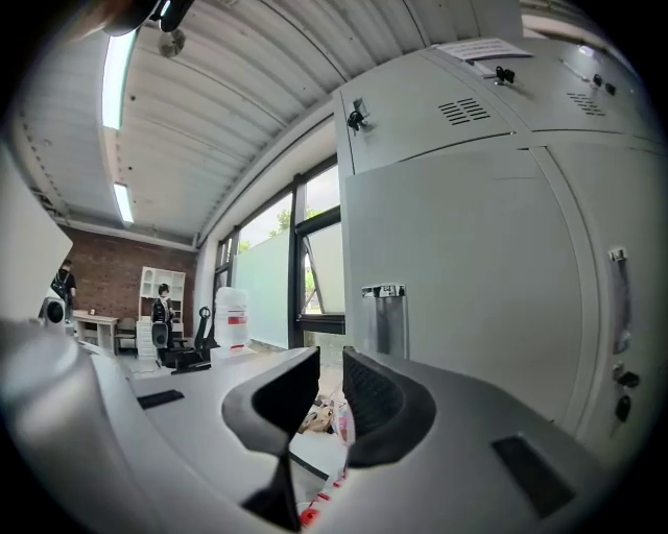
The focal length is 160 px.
nearer to lens (the handle @ [385, 311] / the surface at [297, 162]) = the handle @ [385, 311]
distance from camera to the surface at [300, 138] = 122.2 cm
straight-line distance the handle @ [385, 311] to the surface at [367, 242] = 9.1 cm
the surface at [228, 343] / the surface at [300, 138] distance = 185.5 cm
the surface at [335, 353] or the surface at [403, 241] nearer camera = the surface at [403, 241]
